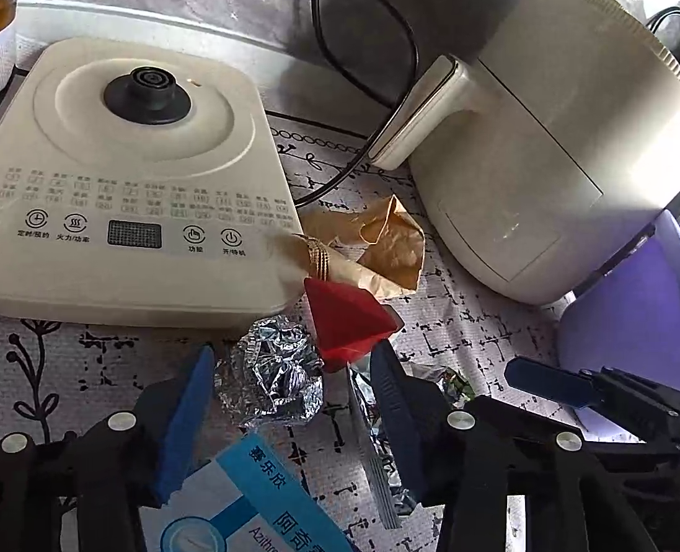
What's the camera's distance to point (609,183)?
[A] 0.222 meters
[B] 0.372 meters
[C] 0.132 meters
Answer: A
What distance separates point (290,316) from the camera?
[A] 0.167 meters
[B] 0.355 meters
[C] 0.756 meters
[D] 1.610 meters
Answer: A
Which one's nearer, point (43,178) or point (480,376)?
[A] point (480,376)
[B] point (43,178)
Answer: B
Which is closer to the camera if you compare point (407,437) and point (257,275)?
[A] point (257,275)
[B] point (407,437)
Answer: B
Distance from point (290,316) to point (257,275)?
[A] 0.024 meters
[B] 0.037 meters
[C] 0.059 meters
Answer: A
